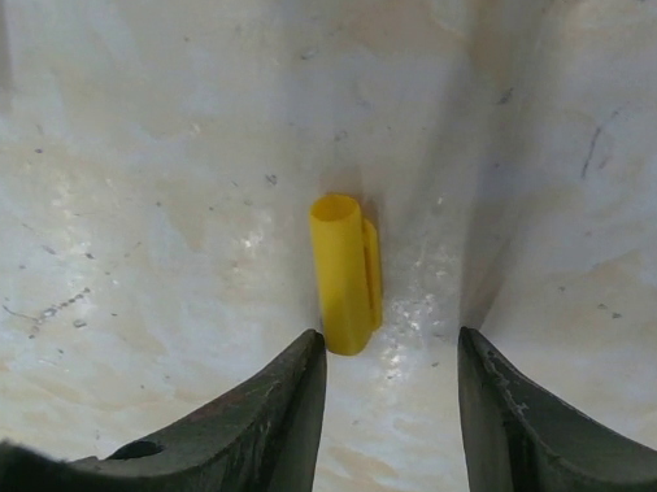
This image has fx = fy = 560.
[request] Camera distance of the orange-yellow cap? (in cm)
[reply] 12.5cm
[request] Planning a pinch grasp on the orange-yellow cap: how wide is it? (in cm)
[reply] 1.6cm
